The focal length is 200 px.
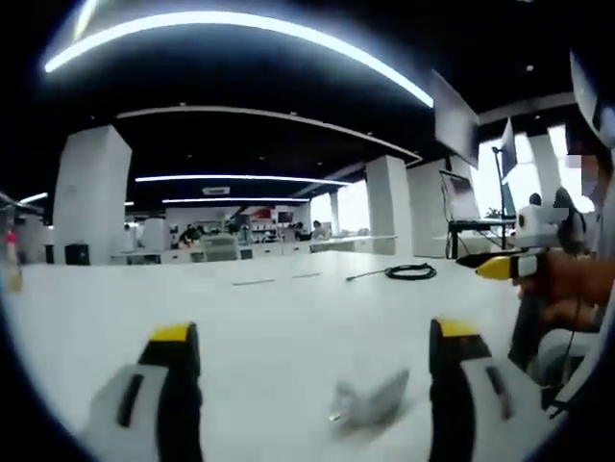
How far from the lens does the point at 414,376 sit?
0.427 feet

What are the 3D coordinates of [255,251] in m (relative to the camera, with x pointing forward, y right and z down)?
(2.551, -0.723, 0.274)

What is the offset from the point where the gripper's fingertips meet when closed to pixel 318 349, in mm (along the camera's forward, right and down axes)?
(83, 11, 89)

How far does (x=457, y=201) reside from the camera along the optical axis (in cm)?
75.4

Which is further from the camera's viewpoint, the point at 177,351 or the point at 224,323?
the point at 224,323

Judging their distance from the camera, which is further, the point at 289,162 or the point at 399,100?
the point at 289,162

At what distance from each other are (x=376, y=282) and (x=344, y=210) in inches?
225.16

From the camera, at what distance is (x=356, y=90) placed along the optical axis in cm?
230.4

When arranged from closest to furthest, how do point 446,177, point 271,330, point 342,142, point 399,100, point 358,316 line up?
point 271,330, point 358,316, point 446,177, point 399,100, point 342,142

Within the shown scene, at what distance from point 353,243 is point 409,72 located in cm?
274.2

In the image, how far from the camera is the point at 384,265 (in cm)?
73.7

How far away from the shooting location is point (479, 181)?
10.003 feet

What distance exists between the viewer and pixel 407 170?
16.277 feet

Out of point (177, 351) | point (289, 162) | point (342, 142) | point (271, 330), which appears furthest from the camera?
point (289, 162)

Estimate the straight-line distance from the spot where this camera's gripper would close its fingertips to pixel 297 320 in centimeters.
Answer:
20.0

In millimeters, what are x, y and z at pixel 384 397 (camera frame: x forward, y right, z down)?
(112, 59, 133)

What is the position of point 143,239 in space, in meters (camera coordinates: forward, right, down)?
(1.894, -2.094, 0.109)

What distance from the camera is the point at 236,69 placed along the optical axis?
5.480ft

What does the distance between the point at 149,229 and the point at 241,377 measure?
2.630m

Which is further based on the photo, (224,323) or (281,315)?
(281,315)

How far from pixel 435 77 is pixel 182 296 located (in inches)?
48.38

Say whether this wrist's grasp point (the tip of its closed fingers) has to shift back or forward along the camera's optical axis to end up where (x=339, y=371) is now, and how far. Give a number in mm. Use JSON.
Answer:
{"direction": "forward", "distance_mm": 38}

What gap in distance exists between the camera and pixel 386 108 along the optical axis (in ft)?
8.844

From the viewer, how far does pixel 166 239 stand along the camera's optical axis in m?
2.137

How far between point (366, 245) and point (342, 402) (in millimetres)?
3523

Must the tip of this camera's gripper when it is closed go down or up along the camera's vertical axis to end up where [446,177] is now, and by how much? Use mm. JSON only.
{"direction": "up", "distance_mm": 297}

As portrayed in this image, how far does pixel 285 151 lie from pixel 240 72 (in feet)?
7.800
